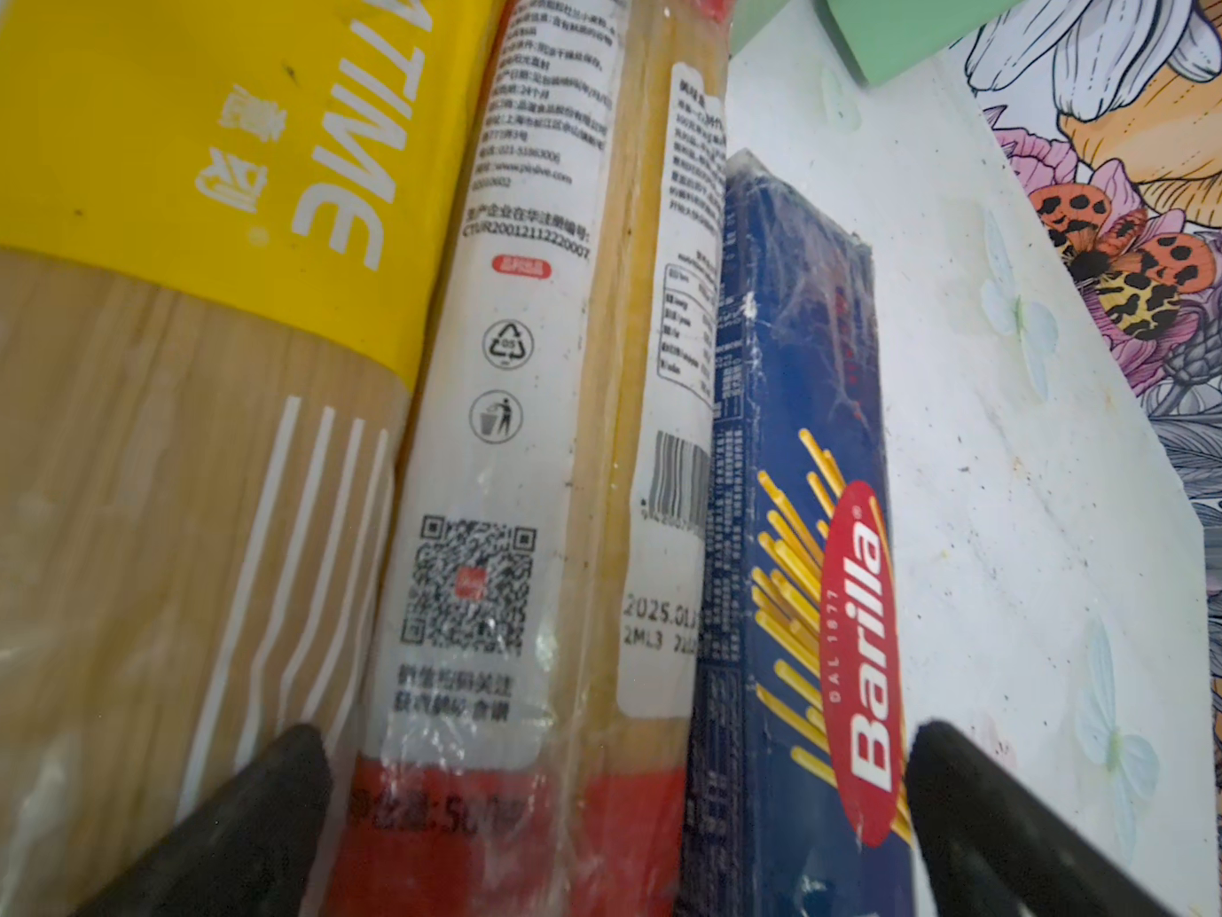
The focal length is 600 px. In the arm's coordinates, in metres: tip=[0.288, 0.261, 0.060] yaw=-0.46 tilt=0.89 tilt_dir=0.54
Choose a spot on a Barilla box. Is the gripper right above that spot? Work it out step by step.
Barilla box: at (796, 841)
Where the gripper would land: (546, 727)
Error right in the image ≈ 0.063 m
Error up in the image ≈ -0.029 m
Image right, in the arm's axes = (cos(yaw), sin(yaw)) = (cos(-0.46), sin(-0.46)) = (0.896, -0.444)
Image up, in the arm's axes = (-sin(yaw), cos(yaw)) = (0.444, 0.896)
Move = error right · image right + error up · image up = 0.063 · (0.896, -0.444) + (-0.029) · (0.444, 0.896) = (0.044, -0.054) m
New position = tip + move = (0.288, 0.261) + (0.044, -0.054) = (0.332, 0.207) m
Distance to move = √(0.044² + (-0.054)²) = 0.070 m
Lined up (within 0.02 m)? 0.070 ≥ 0.02, so no
